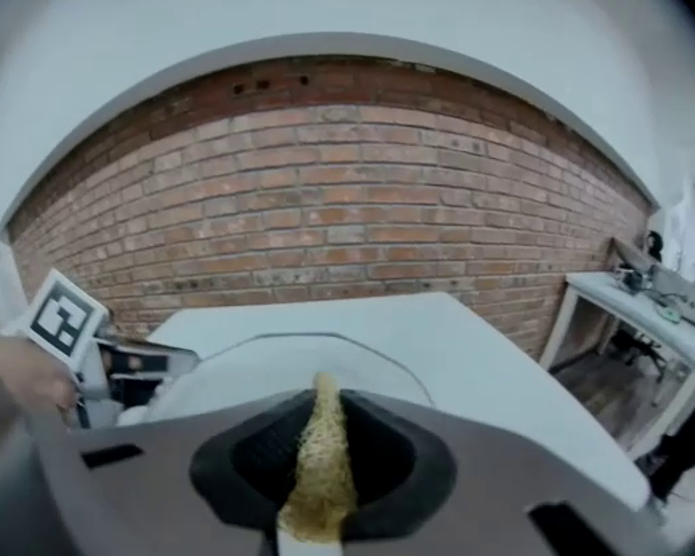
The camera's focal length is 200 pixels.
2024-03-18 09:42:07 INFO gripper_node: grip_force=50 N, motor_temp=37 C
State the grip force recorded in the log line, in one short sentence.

The recorded grip force is 50 N.

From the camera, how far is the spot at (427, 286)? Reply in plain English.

Depth: 689mm.

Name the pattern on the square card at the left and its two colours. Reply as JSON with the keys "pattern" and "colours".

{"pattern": "square fiducial marker", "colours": ["black", "white"]}

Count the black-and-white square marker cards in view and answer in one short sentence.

There is one black-and-white square marker card in view.

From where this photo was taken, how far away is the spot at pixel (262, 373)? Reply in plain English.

Its depth is about 294mm.

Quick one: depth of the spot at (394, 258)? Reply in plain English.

The depth is 645mm.

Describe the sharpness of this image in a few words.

Slightly soft and blurry

